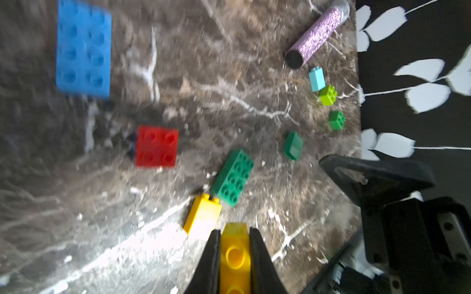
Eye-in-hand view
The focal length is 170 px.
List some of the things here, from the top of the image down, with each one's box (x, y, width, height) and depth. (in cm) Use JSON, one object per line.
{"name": "light blue toy brick", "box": [56, 0, 56, 99], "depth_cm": 12.6}
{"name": "purple glitter tube", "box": [285, 0, 65, 69], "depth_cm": 35.0}
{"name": "light blue toy brick", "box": [309, 67, 17, 25], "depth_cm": 35.0}
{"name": "lime green toy brick", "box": [319, 85, 19, 21], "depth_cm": 37.3}
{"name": "lime green toy brick", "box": [329, 111, 17, 19], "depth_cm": 40.0}
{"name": "red toy brick", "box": [135, 125, 44, 42], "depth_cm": 14.1}
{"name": "green toy brick", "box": [283, 131, 20, 30], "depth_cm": 29.8}
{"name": "green toy brick", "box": [210, 149, 44, 58], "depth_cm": 20.8}

